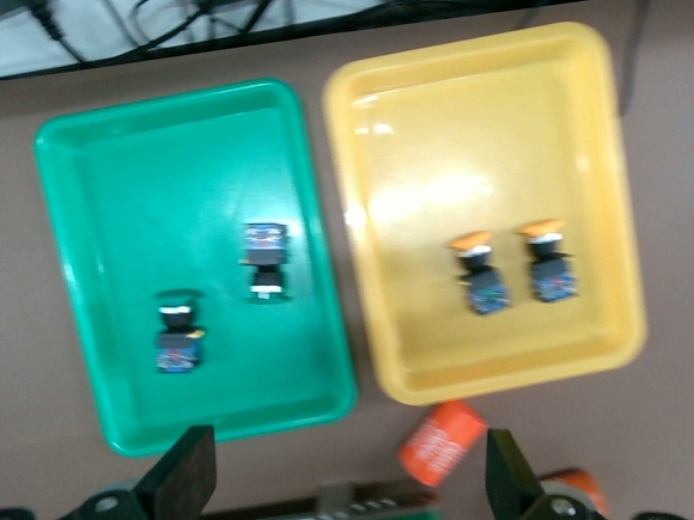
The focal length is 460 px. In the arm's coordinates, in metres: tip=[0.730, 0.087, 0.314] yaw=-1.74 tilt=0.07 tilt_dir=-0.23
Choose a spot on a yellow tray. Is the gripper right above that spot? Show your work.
Yellow tray: at (598, 127)
Where the gripper would land: (371, 320)
Error right in the picture: about 0.221 m
Error up in the picture: about 0.185 m
Picture right, in the arm's axes = (cos(yaw), sin(yaw)) = (cos(-1.74), sin(-1.74)) = (-0.168, -0.986)
Picture up, in the arm's axes = (-sin(yaw), cos(yaw)) = (0.986, -0.168)
Move = error right * picture right + error up * picture up = 0.221 * (-0.168, -0.986) + 0.185 * (0.986, -0.168) = (0.145, -0.249) m
Target = tip + move = (0.730, 0.087) + (0.145, -0.249) = (0.875, -0.162) m
Distance to move = sqrt(0.145^2 + (-0.249)^2) = 0.288 m
Lined up (within 0.02 m)? 0.288 >= 0.02, so no
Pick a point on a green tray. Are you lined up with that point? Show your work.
Green tray: at (97, 222)
Where the gripper would land: (371, 320)
Error right in the picture: about -0.275 m
Error up in the picture: about 0.099 m
Picture right, in the arm's axes = (cos(yaw), sin(yaw)) = (cos(-1.74), sin(-1.74)) = (-0.168, -0.986)
Picture up, in the arm's axes = (-sin(yaw), cos(yaw)) = (0.986, -0.168)
Move = error right * picture right + error up * picture up = -0.275 * (-0.168, -0.986) + 0.099 * (0.986, -0.168) = (0.144, 0.255) m
Target = tip + move = (0.730, 0.087) + (0.144, 0.255) = (0.874, 0.342) m
Distance to move = sqrt(0.144^2 + 0.255^2) = 0.293 m
Lined up (within 0.02 m)? 0.293 >= 0.02, so no
